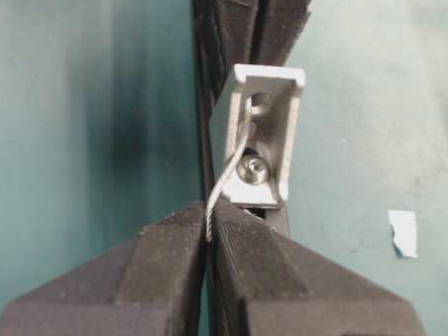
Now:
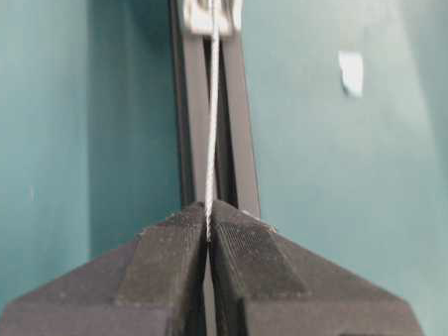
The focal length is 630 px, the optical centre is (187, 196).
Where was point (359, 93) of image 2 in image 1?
[413, 255]
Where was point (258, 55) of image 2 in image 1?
[300, 210]
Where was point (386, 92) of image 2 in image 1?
[442, 254]
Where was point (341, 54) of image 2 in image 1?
[391, 213]
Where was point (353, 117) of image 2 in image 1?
[407, 284]
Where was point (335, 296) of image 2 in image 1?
on the gripper
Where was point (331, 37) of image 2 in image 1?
[380, 189]
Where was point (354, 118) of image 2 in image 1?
[408, 285]
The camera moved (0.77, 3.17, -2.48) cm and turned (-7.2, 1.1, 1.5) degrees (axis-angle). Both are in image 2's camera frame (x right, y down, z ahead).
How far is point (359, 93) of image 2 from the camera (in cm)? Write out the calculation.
Same point in image 1: (413, 255)
Lens distortion: small
With the camera's turn undone = (413, 255) rotated by (7.2, -1.1, -1.5) degrees = (399, 170)
Disparity in y = 170 - 93 = 77 px
Pixels from centre = 170 - 196 = -26 px
Depth = (focal length × move down - pixels from centre × move ahead) / disparity = (630 × 3.17 - (-26) × (-2.48)) / 77 = (1997.1 - 64.48) / 77 = 1932.62 / 77 = 25.1 cm
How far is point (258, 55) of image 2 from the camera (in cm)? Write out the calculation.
Same point in image 1: (300, 210)
Lens distortion: small
With the camera's turn undone = (300, 210) rotated by (7.2, -1.1, -1.5) degrees = (287, 128)
Disparity in y = 128 - 55 = 73 px
Pixels from centre = 128 - 196 = -68 px
Depth = (focal length × move down - pixels from centre × move ahead) / disparity = (630 × 3.17 - (-68) × (-2.48)) / 73 = (1997.1 - 168.64) / 73 = 1828.46 / 73 = 25.0 cm
